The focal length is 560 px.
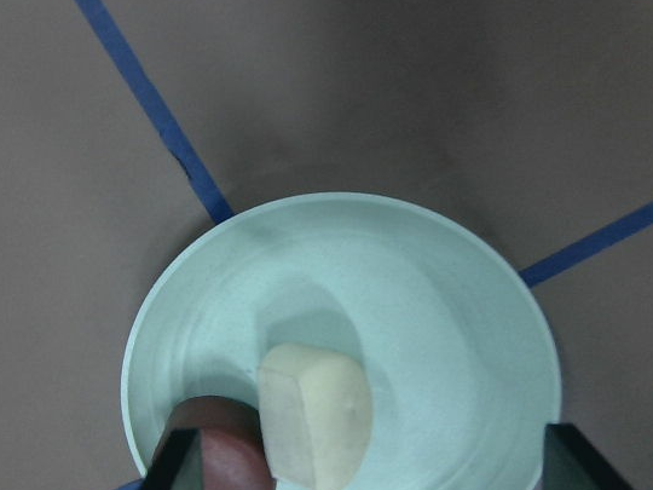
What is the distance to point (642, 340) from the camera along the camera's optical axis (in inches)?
10.87

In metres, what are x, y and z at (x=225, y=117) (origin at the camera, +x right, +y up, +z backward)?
(-0.046, 0.057, -0.252)

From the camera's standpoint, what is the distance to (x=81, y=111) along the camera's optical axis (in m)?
0.252

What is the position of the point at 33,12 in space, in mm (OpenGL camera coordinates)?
(-128, 101, -242)

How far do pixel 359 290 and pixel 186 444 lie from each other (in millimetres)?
143

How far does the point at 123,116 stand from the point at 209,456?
6.14 inches

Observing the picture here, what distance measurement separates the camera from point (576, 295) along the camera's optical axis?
0.271m

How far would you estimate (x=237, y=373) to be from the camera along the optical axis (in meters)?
0.277

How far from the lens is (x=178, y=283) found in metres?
0.250

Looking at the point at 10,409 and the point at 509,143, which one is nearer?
the point at 509,143

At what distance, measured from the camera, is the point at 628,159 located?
0.255 metres

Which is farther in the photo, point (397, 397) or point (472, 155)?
point (397, 397)

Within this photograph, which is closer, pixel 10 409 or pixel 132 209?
pixel 132 209

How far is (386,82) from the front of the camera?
24.7cm

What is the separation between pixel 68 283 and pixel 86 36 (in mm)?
115

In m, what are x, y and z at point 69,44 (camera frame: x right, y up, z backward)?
(-0.113, 0.089, -0.245)

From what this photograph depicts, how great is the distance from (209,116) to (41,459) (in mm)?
200

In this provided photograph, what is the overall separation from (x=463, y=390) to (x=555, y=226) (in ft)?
0.299

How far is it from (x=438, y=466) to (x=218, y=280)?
0.483 ft

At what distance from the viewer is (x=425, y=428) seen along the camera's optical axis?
11.22 inches

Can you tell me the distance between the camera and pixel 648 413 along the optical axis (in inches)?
11.24
